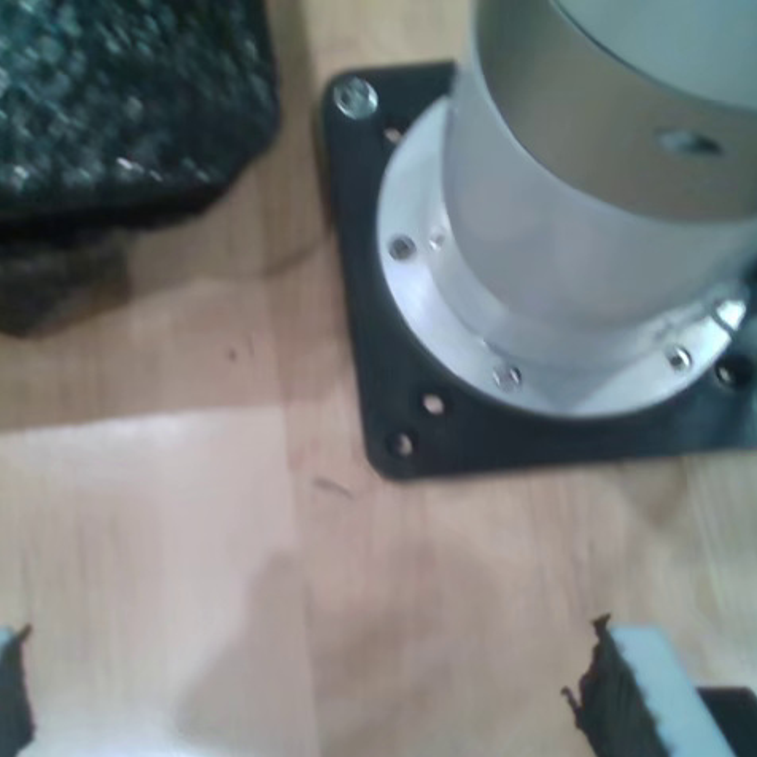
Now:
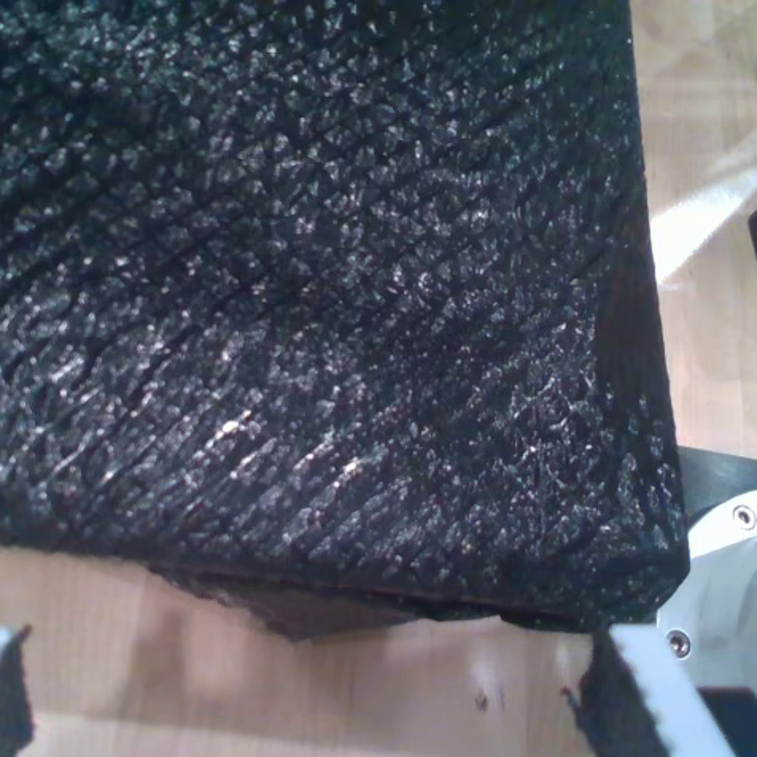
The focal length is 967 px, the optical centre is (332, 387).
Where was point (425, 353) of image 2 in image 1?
out of view
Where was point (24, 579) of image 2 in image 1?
out of view
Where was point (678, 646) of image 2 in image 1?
[401, 250]
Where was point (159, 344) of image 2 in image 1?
out of view
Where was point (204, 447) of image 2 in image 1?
out of view
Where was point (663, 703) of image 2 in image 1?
on the gripper
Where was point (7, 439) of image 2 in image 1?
out of view
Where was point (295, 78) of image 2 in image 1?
out of view
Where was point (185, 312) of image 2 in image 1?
out of view
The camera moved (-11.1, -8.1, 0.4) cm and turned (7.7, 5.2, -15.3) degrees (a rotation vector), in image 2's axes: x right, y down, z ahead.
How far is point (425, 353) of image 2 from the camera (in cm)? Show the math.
Match in image 1: out of view, so can't triangulate
Depth ≈ 24.5 cm
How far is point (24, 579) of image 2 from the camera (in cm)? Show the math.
Match in image 1: out of view, so can't triangulate
Depth ≈ 29.7 cm
